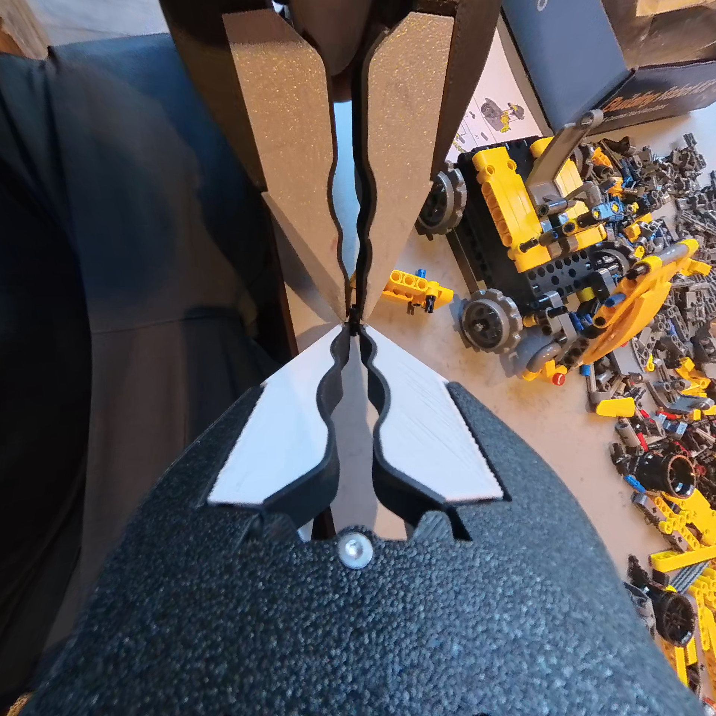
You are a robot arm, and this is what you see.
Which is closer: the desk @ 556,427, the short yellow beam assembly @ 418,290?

the short yellow beam assembly

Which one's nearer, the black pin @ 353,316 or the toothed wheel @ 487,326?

the black pin

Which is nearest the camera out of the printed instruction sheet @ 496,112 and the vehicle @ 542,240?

the vehicle

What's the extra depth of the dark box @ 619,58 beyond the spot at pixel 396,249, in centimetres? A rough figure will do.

7 centimetres

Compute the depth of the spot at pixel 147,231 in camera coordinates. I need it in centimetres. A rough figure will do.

22 centimetres

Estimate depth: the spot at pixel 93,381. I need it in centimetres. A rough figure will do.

19 centimetres

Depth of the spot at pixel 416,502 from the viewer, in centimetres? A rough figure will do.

7 centimetres

